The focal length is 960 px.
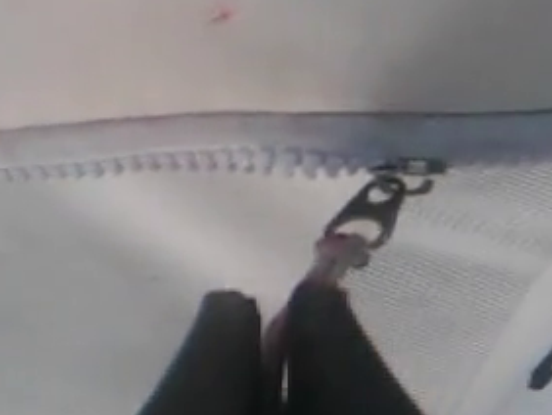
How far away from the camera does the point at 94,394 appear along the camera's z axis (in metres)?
0.230

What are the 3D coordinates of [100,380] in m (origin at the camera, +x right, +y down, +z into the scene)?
(-0.041, 0.040, 0.229)

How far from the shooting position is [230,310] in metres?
0.110

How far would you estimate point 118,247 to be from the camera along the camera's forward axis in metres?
0.215

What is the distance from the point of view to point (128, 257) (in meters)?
0.216

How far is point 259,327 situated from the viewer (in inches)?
4.16

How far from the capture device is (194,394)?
0.301 feet

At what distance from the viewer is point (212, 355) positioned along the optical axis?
99 millimetres

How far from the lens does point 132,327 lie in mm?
225

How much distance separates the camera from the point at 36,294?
0.707ft

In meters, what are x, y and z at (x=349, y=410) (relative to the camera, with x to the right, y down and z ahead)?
(0.007, 0.018, 0.090)
